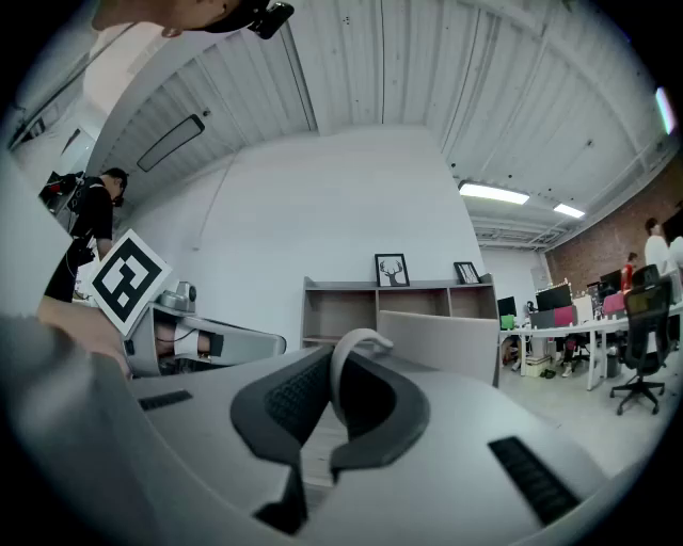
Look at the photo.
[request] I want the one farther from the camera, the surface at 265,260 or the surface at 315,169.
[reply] The surface at 315,169.
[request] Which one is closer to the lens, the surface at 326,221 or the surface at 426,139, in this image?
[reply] The surface at 326,221.
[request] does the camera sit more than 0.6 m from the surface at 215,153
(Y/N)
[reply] Y.
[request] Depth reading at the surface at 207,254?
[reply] 0.989 m.
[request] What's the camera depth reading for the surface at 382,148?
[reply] 1.111 m.
